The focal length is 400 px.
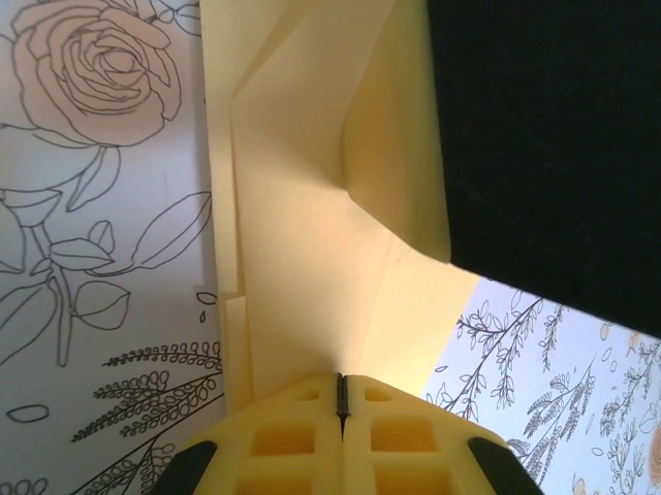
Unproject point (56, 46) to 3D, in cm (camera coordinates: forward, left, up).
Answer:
(6.8, 4.7, 3.4)

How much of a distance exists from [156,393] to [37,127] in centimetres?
5.2

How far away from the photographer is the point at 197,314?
83mm

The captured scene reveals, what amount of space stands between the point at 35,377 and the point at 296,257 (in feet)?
0.176

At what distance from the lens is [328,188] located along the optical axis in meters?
0.098

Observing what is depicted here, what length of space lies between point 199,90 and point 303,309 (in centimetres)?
5.3

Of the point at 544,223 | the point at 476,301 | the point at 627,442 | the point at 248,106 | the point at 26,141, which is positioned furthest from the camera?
the point at 627,442

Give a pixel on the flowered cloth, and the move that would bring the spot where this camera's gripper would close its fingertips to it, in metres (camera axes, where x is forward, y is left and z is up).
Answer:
[93, 206], offset (-0.022, 0.045, 0.042)

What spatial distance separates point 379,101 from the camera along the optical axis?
0.067 m

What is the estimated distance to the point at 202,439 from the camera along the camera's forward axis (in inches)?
2.52

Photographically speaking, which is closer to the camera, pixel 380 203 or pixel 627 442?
pixel 380 203

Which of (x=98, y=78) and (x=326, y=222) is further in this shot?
(x=326, y=222)

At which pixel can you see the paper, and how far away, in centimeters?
(300, 238), 9.4 centimeters

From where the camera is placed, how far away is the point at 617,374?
203 millimetres

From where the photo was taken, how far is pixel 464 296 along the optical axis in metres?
0.131

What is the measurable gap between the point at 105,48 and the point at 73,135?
1.7cm

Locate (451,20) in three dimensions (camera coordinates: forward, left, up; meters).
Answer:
(0.048, -0.014, 0.028)

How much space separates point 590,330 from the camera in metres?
0.184

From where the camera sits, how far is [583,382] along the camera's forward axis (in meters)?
0.182
